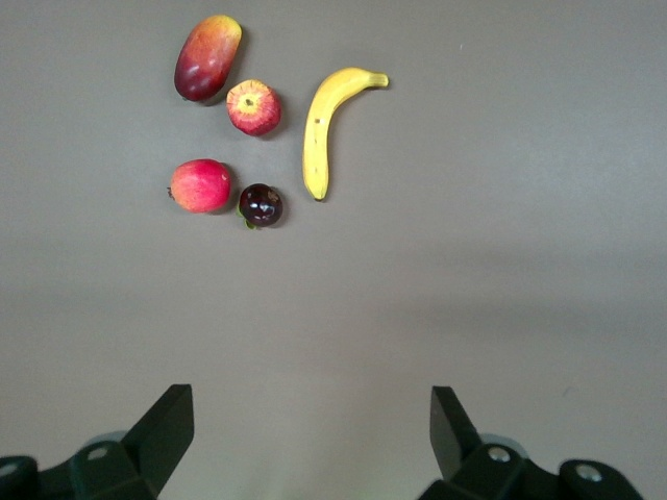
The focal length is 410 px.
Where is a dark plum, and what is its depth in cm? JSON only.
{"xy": [261, 203], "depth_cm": 54.7}
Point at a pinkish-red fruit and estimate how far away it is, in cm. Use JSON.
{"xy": [200, 188], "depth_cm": 53.5}
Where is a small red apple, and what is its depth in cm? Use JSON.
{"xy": [253, 103], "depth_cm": 51.6}
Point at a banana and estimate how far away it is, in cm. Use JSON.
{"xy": [346, 82], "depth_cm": 53.4}
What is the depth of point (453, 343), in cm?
60.8
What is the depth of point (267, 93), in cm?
51.6
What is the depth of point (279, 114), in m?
0.54
